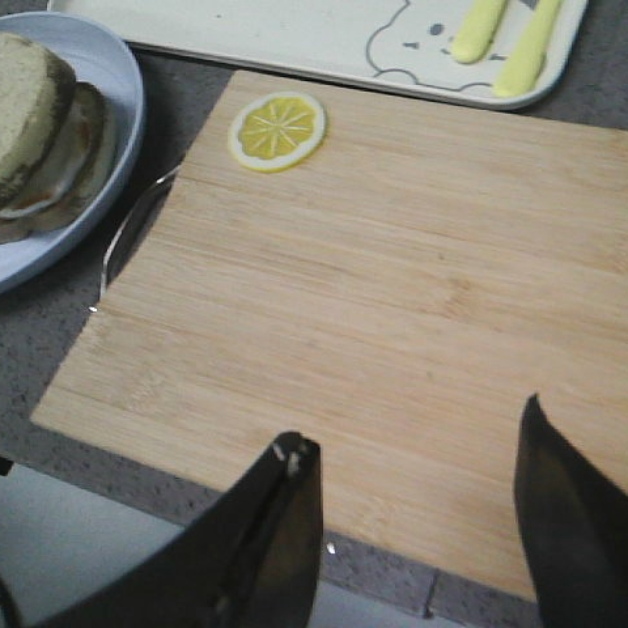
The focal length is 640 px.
Will the fingertips go beyond the pale blue plate located at (x=98, y=55) if the gripper is pushed forward 20 in?
(a) Yes (b) No
a
Would moving the gripper to the right take it away from the thick tan brown-crusted bread slice located at (x=32, y=81)?
(a) No (b) Yes
b
Does forward motion of 26 in put the gripper's fingertips on the far side of the point level with the thick tan brown-crusted bread slice located at (x=32, y=81)?
(a) Yes (b) No
a
State whether the gripper appears to the left or right of the pale blue plate located at (x=98, y=55) in the photo.
(a) right (b) left
a
